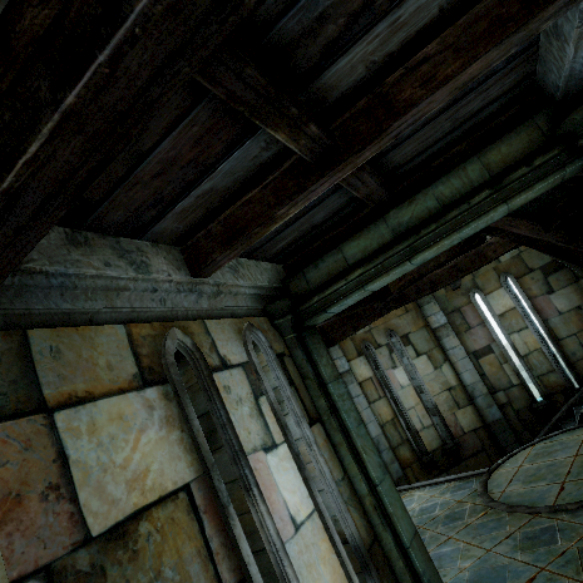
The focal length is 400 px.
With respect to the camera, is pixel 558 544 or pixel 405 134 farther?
pixel 558 544

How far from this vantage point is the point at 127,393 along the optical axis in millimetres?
2348

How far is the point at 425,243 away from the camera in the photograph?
3.80m

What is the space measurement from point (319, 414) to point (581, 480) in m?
4.98

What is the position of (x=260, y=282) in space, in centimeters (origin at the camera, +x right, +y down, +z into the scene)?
(-32, -8, 404)

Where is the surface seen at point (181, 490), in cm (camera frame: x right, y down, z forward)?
(-65, 117, 229)

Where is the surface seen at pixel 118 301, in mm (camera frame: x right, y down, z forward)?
(-1131, 69, 2609)

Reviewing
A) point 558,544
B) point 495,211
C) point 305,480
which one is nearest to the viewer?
point 305,480

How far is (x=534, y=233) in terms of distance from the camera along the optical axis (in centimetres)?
533

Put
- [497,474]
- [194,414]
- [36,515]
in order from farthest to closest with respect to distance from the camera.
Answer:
[497,474]
[194,414]
[36,515]

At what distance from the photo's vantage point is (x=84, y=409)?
2.09 metres

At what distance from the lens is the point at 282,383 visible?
369 cm

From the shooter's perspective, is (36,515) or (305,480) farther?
(305,480)

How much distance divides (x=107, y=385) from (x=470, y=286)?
11.4 metres

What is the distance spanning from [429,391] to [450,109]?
9638 mm

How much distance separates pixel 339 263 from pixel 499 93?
1953mm

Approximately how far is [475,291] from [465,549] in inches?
299

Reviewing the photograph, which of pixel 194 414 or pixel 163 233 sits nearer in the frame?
pixel 194 414

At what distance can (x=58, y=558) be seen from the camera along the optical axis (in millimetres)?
1651

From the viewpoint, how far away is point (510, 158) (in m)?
3.43

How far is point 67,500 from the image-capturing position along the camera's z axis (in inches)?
70.6

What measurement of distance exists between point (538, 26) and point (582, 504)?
599 centimetres

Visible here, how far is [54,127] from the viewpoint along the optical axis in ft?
3.90
